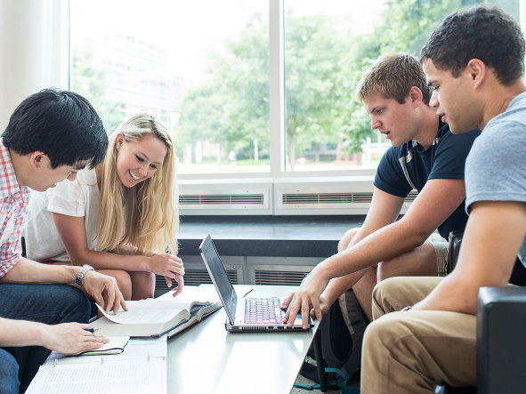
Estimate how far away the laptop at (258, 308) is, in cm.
143.0
